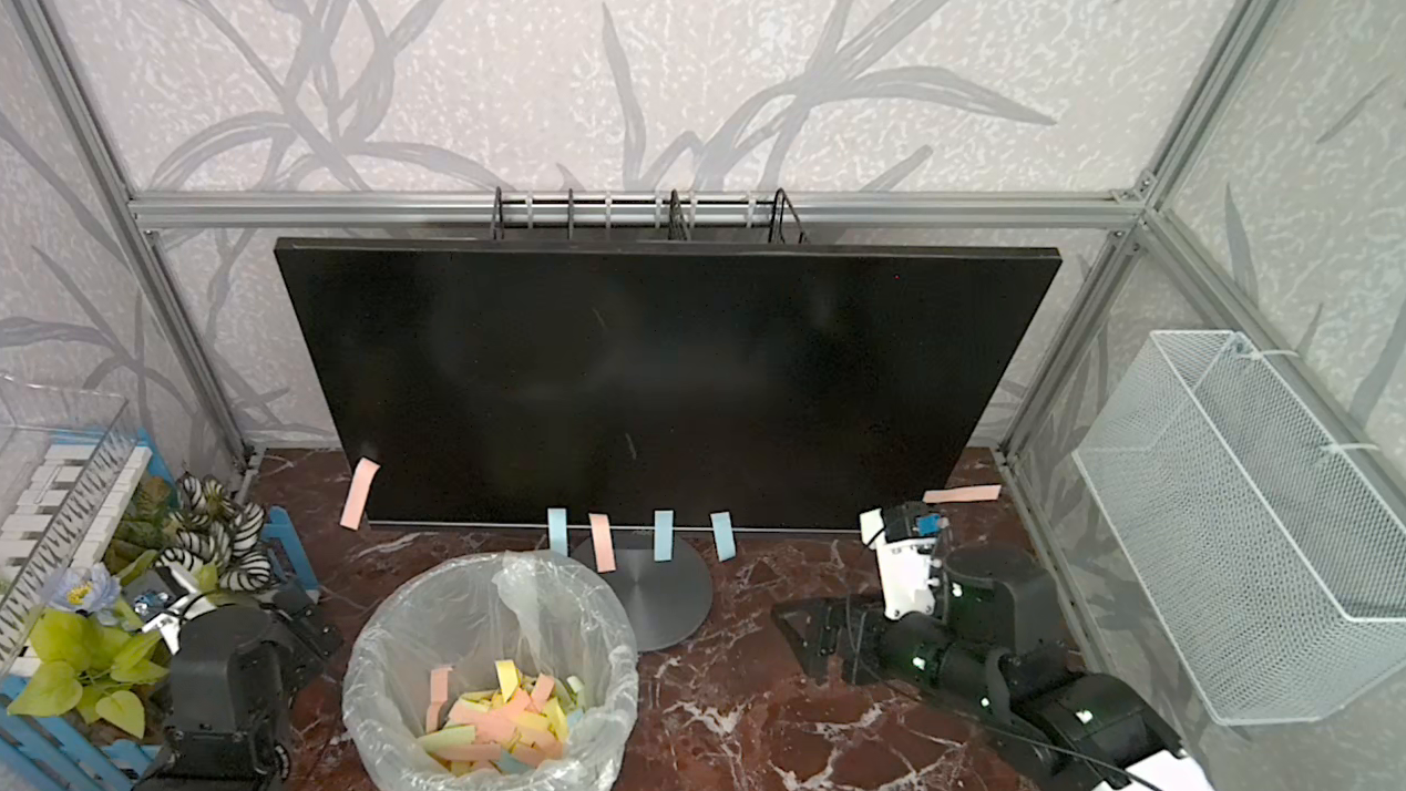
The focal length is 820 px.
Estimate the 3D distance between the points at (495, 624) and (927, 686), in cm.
41.2
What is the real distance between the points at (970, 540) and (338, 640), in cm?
87.0
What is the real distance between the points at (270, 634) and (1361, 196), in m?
0.98
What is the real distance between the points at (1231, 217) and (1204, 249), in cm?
4.2
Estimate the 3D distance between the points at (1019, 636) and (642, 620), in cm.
57.3
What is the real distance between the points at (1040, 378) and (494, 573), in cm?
87.0
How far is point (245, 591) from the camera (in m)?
0.75
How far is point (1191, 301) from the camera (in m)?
0.88
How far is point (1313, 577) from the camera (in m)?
0.62
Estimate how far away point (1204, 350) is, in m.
0.82
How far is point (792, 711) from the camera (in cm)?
96.4
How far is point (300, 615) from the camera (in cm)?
65.5
